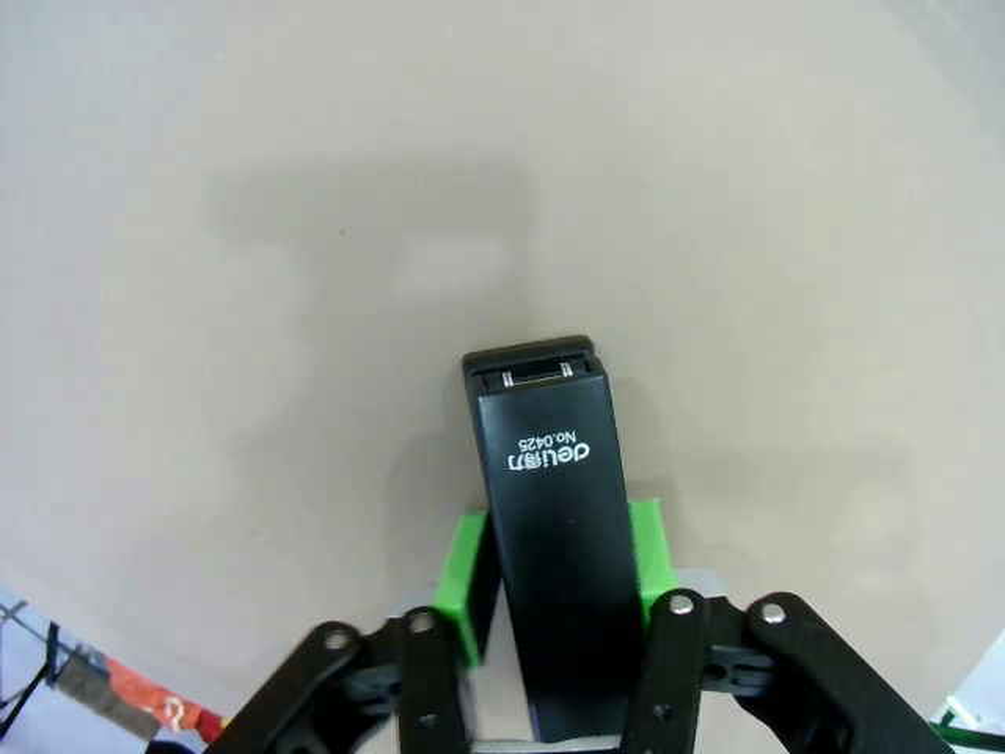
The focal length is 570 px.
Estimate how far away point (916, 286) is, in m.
0.152
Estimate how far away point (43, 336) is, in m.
0.126
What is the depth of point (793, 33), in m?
0.125
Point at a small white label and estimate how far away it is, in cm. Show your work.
Position in the image: (553, 448)
Edges: (508, 457), (585, 444)
Size in the image = √((585 − 508)² + (457 − 444)²) = 78 px
True size ≈ 1.5 cm
Distance = focal length × true size ÷ size in the image = 570 × 1.5 ÷ 78 = 11.0 cm
